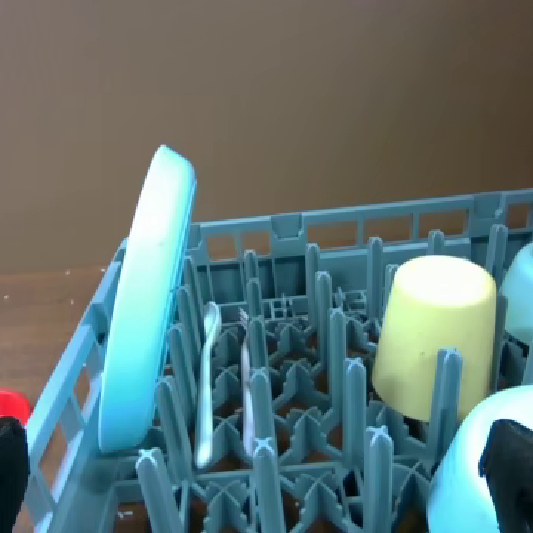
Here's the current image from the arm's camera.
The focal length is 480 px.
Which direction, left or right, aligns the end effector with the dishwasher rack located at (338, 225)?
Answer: right
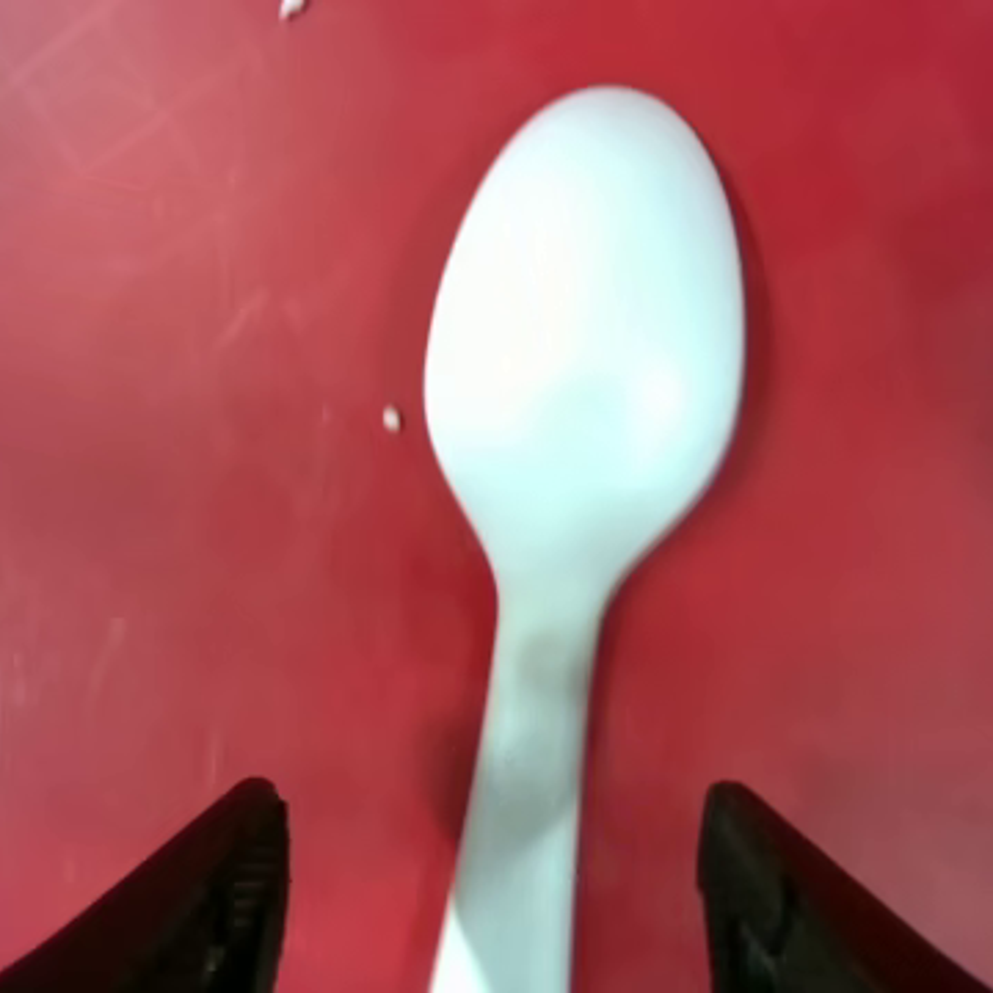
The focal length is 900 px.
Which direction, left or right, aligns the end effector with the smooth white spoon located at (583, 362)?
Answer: right
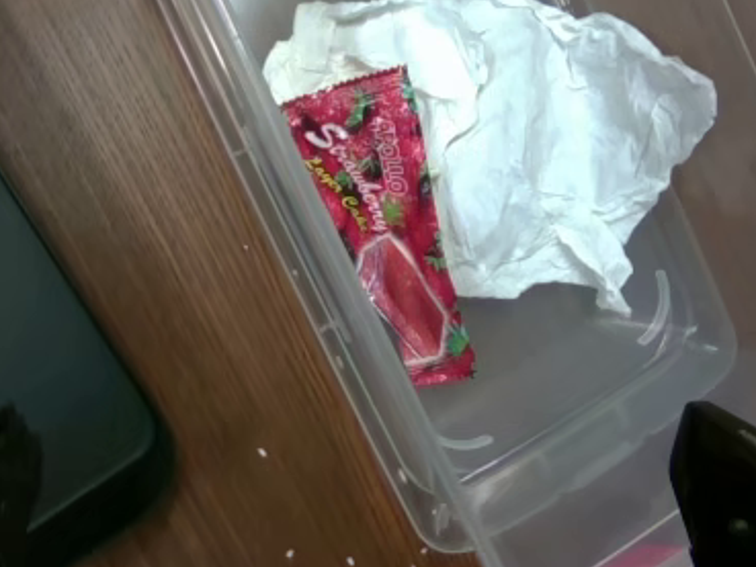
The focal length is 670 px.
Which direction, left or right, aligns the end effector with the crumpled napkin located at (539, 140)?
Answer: right
